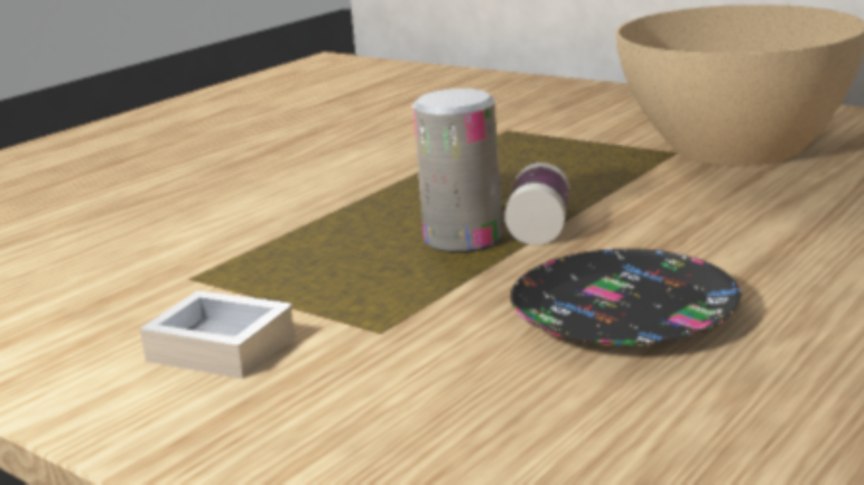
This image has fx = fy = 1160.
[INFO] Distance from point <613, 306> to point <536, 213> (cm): 14.0
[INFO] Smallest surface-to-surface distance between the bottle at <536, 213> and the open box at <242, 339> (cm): 21.2
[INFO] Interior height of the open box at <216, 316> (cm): 1.7
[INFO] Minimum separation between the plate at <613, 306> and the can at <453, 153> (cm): 7.6
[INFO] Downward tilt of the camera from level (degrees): 21
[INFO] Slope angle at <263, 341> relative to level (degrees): 89
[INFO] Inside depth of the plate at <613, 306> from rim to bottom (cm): 1.1
